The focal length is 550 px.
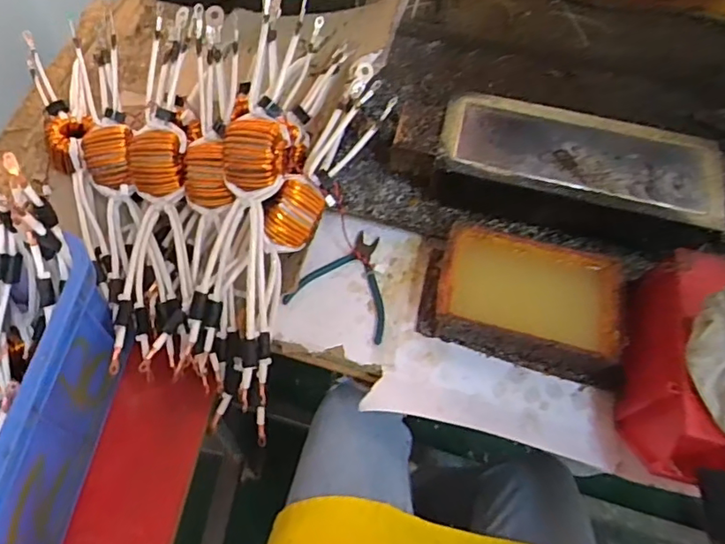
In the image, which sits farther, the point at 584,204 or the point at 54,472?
the point at 584,204

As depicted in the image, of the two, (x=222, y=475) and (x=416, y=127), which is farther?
(x=222, y=475)

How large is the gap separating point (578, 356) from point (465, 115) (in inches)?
13.46

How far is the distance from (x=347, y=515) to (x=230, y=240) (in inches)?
13.26

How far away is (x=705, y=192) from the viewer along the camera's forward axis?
72.8 cm

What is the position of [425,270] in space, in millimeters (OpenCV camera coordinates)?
(80, -2, 727)

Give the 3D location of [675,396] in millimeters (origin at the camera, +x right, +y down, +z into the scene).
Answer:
(297, 119, 551)

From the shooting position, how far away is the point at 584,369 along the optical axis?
2.142 feet

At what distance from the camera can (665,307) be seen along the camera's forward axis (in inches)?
24.62

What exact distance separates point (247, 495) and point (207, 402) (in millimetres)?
719

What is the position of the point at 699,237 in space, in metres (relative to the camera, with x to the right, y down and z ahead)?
(0.430, -0.045, 0.740)

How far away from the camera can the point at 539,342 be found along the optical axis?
61.5 centimetres

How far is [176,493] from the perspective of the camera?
2.123ft

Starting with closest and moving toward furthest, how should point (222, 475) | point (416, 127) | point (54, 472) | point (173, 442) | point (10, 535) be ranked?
point (10, 535)
point (54, 472)
point (173, 442)
point (416, 127)
point (222, 475)

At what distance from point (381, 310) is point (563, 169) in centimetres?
30.0

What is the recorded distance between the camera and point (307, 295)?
70.9 centimetres

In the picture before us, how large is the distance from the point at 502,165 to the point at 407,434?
1.192ft

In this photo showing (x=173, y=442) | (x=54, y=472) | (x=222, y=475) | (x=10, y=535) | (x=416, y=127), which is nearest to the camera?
(x=10, y=535)

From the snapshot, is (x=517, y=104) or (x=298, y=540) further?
(x=517, y=104)

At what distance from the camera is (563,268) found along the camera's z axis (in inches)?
27.93

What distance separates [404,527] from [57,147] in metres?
0.66

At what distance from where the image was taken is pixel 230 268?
0.68 metres

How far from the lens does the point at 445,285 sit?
64.4 cm
